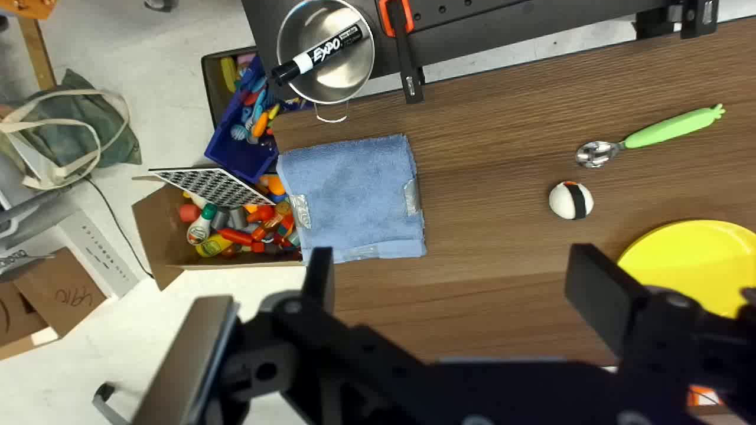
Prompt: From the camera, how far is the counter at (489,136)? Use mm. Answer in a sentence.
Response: In this image, the depth of the counter at (489,136) is roughly 526mm.

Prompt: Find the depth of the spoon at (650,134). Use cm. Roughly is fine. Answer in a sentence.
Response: The z-distance from the camera to the spoon at (650,134) is 49cm.

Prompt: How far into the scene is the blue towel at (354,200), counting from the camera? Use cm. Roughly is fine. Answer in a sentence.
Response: The camera is separated from the blue towel at (354,200) by 57cm.

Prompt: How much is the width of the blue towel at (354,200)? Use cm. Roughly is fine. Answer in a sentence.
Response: The true width of the blue towel at (354,200) is 17cm.

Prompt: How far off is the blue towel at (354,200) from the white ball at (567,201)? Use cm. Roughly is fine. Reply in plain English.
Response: Straight-line distance, the white ball at (567,201) to the blue towel at (354,200): 26cm.

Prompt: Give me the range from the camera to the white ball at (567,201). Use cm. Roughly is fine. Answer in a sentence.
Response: From the viewpoint of this photo, the white ball at (567,201) is 52cm away.

